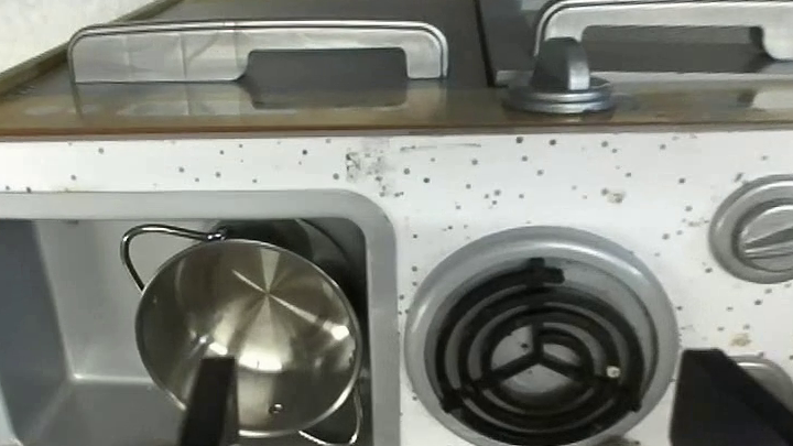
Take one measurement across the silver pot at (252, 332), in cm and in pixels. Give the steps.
Real size ≈ 12.8 cm
Edges: (146, 287), (355, 385)
Size in pixels = √((355 − 146)² + (385 − 287)²) = 231 px
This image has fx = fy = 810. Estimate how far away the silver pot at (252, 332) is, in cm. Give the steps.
Distance = focal length × real size ÷ size in pixels = 810 × 12.8 ÷ 231 = 44.9 cm
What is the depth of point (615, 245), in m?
0.374
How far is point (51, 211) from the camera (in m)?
0.419
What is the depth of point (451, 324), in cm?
40.2
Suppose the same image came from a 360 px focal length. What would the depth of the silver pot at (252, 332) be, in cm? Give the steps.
Distance = focal length × real size ÷ size in pixels = 360 × 12.8 ÷ 231 = 19.9 cm
